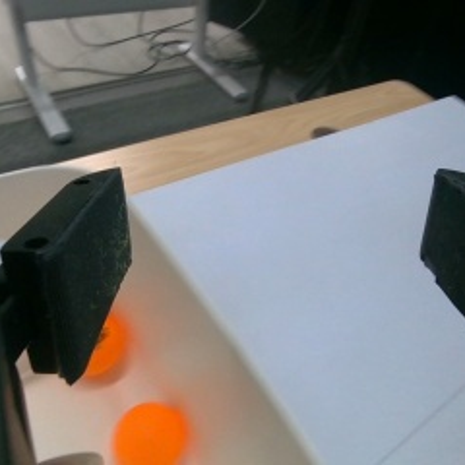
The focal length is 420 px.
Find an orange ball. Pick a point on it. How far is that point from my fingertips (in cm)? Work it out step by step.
Where the fingertips would meet: at (268, 214), depth ≈ 10.8 cm
Orange ball: at (152, 431), depth ≈ 24.5 cm
Forward = object depth − fingertip depth = 24.5 − 10.8 = 13.7 cm
Right of the fingertips ≈ -6.2 cm
Down from the fingertips ≈ 12.1 cm
Straight-line distance = √(forward² + right² + down²) = √(13.7² + (-6.2)² + 12.1²) = 19.3 cm
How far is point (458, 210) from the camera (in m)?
0.096
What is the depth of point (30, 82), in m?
1.639
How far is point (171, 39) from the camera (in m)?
2.232
